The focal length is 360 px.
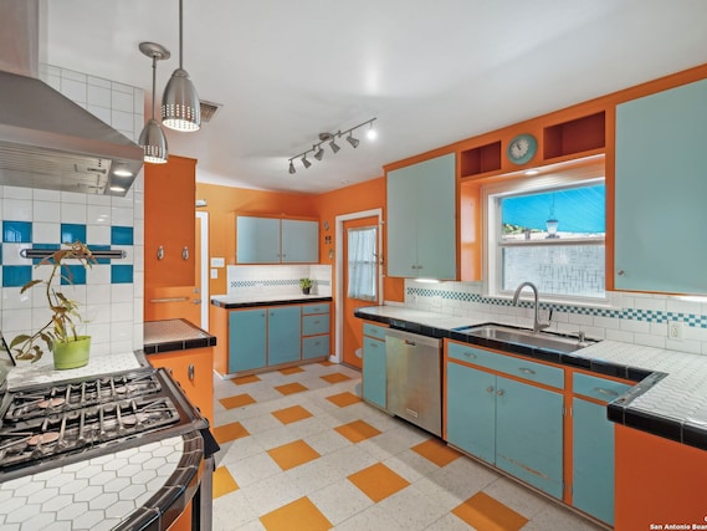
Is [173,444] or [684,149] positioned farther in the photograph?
[684,149]

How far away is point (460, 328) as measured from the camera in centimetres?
272

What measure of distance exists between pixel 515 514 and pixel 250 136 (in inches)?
125

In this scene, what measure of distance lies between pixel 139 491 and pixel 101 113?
2017 mm

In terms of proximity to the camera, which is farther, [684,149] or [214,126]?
[214,126]

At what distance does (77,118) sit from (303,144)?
7.02 feet

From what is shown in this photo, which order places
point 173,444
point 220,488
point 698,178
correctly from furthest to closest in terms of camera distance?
1. point 220,488
2. point 698,178
3. point 173,444

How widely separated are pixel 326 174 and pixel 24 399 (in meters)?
3.36

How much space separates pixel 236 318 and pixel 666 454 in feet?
13.1

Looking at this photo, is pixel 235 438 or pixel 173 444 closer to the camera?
pixel 173 444

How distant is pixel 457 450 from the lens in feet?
8.69

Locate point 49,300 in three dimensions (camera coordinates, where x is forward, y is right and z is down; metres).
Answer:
(1.74, -1.46, 0.17)

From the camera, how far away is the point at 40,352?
1722mm

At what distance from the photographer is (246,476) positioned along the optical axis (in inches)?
93.8

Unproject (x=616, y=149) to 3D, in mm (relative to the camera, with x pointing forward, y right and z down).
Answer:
(2035, 1520, -666)

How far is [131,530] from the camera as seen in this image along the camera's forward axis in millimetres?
708

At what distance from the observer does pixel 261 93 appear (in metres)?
2.19

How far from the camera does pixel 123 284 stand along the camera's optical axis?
208cm

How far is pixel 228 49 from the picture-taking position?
5.67 feet

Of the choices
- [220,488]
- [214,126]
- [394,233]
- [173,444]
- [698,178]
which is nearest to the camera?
[173,444]

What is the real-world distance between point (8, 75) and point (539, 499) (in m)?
3.12

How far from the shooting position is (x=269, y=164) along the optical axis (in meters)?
3.77

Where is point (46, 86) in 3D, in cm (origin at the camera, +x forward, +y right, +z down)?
(118, -100, -58)
